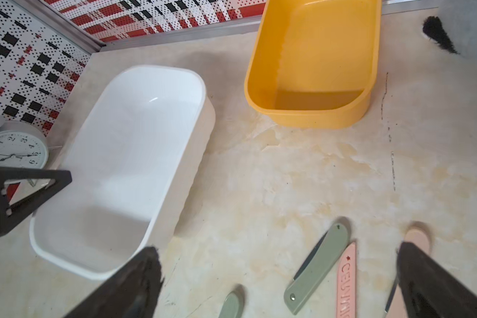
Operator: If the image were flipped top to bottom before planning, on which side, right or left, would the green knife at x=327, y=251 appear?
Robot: right
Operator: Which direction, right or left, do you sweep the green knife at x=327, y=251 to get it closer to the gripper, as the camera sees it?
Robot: left
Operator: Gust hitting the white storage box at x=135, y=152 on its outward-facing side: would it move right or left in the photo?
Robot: right
